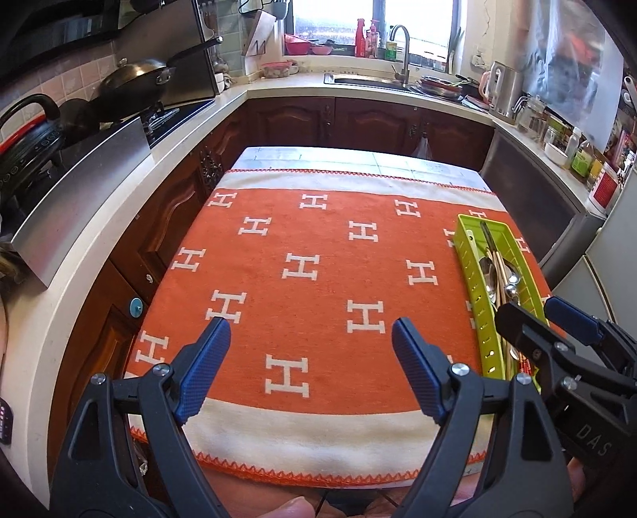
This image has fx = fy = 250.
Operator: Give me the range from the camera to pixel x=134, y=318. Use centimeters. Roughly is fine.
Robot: Pixel x=134, y=318 sits about 34 cm away.
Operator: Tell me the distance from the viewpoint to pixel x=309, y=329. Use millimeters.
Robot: Maybe 274 mm.
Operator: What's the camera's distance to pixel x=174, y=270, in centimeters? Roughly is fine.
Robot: It's 33 cm away.
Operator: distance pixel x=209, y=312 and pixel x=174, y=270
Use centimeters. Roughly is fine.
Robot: Roughly 10 cm.
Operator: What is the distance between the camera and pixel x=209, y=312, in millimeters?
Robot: I'd say 284 mm.
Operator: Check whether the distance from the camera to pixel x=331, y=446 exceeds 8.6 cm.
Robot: Yep
